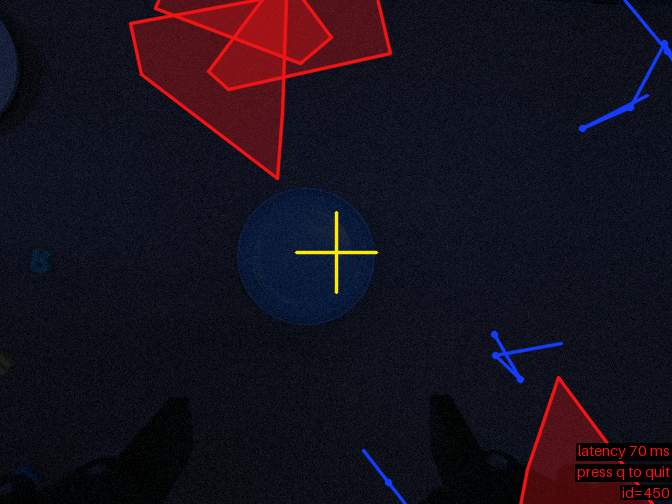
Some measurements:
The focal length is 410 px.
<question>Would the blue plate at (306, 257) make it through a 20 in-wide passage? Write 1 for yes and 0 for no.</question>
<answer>1</answer>
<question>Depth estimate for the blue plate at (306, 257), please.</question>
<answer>Measured from the camera, the blue plate at (306, 257) is 23.6 in away.</answer>
